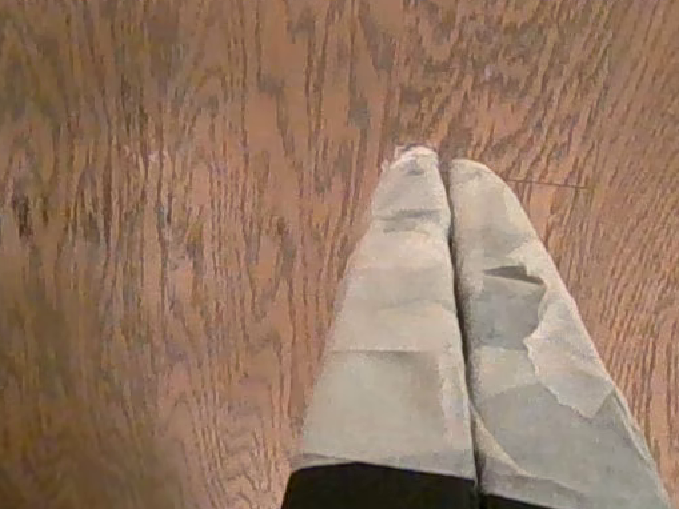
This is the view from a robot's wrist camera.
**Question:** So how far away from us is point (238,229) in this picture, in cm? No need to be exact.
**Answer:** Approximately 55 cm

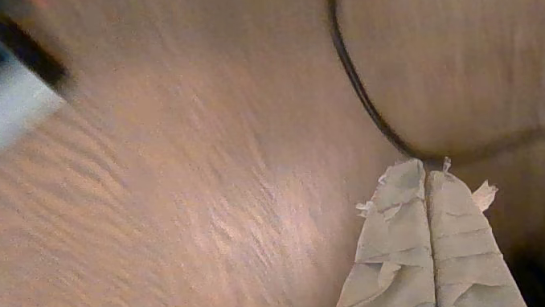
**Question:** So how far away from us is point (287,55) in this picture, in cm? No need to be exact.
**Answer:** Approximately 51 cm

